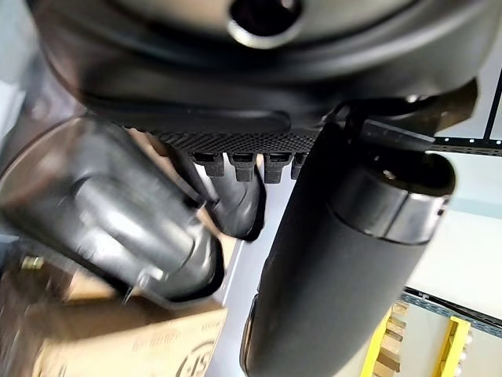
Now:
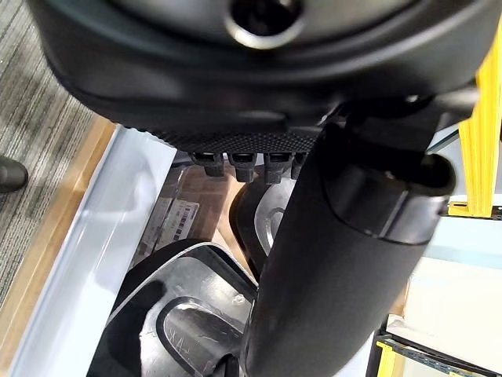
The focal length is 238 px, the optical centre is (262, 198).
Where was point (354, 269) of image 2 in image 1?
on the gripper
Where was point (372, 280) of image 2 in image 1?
on the gripper
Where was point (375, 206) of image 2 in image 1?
on the gripper
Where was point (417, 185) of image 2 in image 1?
on the gripper
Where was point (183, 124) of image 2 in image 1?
on the gripper
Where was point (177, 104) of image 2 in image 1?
on the gripper
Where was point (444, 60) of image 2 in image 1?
on the gripper
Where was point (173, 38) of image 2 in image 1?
on the gripper
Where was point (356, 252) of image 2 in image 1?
on the gripper
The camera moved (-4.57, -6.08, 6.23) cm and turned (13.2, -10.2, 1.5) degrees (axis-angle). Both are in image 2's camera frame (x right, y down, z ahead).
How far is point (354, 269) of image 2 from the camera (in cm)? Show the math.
In image 1: it moves with the camera, so can't triangulate
Depth by eye ≈ 7.0 cm
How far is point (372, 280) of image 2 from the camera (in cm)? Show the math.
In image 1: it moves with the camera, so can't triangulate
Depth by eye ≈ 7.1 cm
